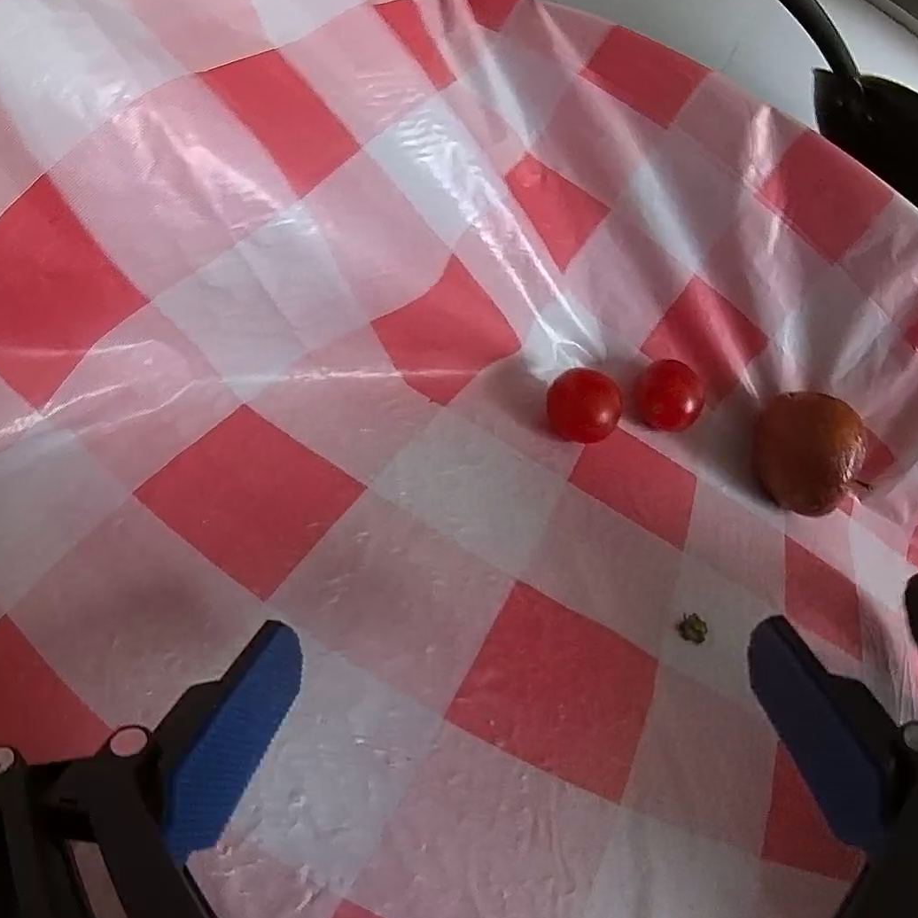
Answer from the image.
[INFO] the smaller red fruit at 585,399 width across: 3.1 cm
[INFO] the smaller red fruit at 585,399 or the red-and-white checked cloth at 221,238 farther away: the smaller red fruit
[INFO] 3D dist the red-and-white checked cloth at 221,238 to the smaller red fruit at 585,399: 14.8 cm
